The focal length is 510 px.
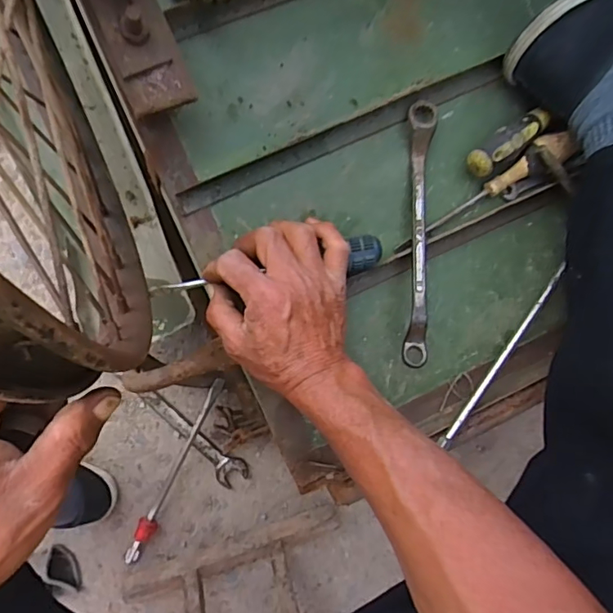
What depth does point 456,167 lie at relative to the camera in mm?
463

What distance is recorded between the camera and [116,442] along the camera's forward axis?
0.696 meters

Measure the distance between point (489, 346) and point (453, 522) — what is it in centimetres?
23.6

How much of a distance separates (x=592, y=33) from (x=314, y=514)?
2.011ft

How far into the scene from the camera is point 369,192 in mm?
445

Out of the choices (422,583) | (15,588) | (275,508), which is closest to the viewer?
(422,583)

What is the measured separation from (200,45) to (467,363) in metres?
0.362

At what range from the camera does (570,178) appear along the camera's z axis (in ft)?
1.505

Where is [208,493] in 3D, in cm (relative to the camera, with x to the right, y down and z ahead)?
(-13.4, 25.6, 69.6)

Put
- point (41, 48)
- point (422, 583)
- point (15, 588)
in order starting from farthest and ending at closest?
point (41, 48), point (15, 588), point (422, 583)

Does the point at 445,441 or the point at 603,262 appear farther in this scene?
the point at 445,441

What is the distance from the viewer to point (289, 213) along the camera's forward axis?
1.418 ft

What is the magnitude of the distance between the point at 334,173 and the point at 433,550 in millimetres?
298

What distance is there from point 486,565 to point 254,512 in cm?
48.5

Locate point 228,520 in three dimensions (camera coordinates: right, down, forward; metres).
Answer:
(-0.107, 0.293, 0.695)

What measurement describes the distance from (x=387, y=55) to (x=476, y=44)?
8.3 centimetres

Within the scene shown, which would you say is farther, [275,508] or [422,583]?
[275,508]

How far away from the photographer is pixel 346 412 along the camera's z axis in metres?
0.349

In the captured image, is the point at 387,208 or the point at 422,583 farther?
the point at 387,208

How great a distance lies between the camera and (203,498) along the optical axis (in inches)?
27.38

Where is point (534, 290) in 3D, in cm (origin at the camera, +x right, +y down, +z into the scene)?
(21.7, -1.5, 48.3)

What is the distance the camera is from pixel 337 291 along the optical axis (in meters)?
0.397

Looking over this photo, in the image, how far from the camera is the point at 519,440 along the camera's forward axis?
28.86 inches
